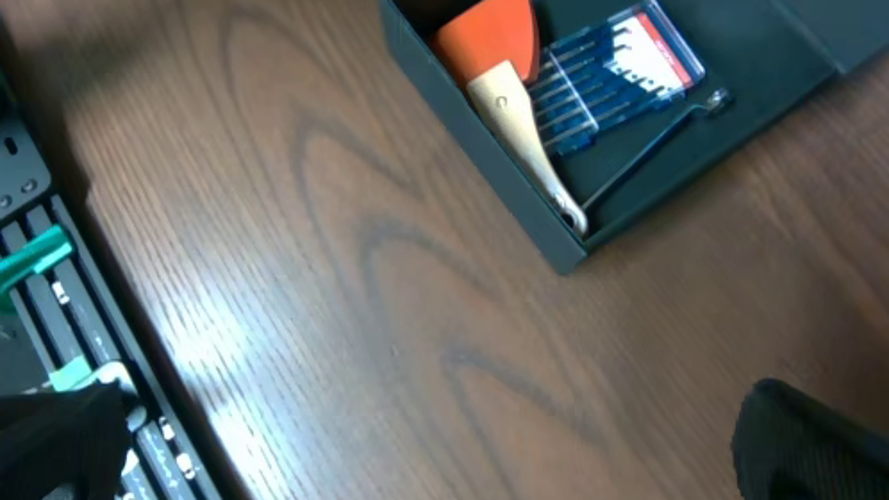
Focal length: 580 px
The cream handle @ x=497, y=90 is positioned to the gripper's right.
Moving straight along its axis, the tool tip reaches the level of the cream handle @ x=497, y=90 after 30.5 cm.
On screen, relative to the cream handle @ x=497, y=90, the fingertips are lower.
